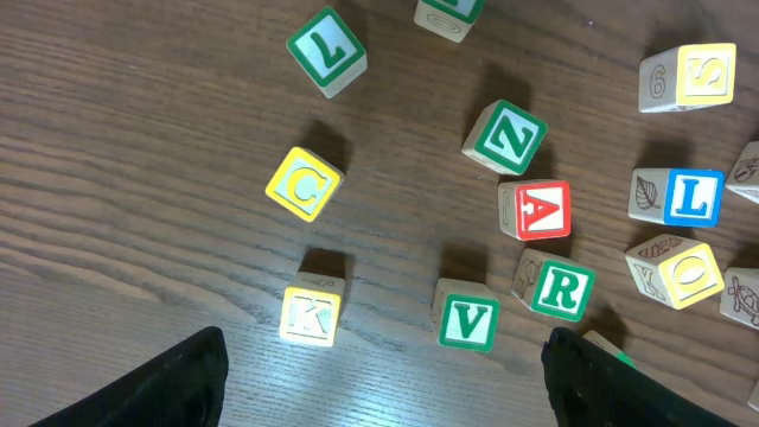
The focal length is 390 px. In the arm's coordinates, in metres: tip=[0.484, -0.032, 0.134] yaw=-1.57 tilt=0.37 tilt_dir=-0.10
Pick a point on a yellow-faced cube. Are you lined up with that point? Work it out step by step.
Yellow-faced cube: pixel (306, 179)
Where the gripper would land: (371, 250)
Gap right in the picture ≈ -0.034 m
Gap up in the picture ≈ 0.043 m
Picture right, in the arm's axes = (cos(yaw), sin(yaw)) = (cos(-1.57), sin(-1.57)) = (0.001, -1.000)
Picture up, in the arm's axes = (-sin(yaw), cos(yaw)) = (1.000, 0.001)
Move = gap right * picture right + gap up * picture up = -0.034 * (0.001, -1.000) + 0.043 * (1.000, 0.001) = (0.043, 0.034) m
New position = tip + move = (0.484, -0.032) + (0.043, 0.034) = (0.527, 0.002) m
Distance to move = sqrt(0.043^2 + 0.034^2) = 0.055 m
Lined up (within 0.02 m)? 0.055 >= 0.02, so no
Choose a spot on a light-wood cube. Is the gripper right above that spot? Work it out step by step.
Light-wood cube: pixel (673, 265)
Where the gripper would land: (371, 250)
Gap right in the picture ≈ 0.164 m
Gap up in the picture ≈ -0.002 m
Picture right, in the arm's axes = (cos(yaw), sin(yaw)) = (cos(-1.57), sin(-1.57)) = (0.001, -1.000)
Picture up, in the arm's axes = (-sin(yaw), cos(yaw)) = (1.000, 0.001)
Move = gap right * picture right + gap up * picture up = 0.164 * (0.001, -1.000) + (-0.002) * (1.000, 0.001) = (-0.002, -0.164) m
New position = tip + move = (0.484, -0.032) + (-0.002, -0.164) = (0.482, -0.196) m
Distance to move = sqrt((-0.002)^2 + (-0.164)^2) = 0.164 m
Lined up (within 0.02 m)? 0.164 >= 0.02, so no
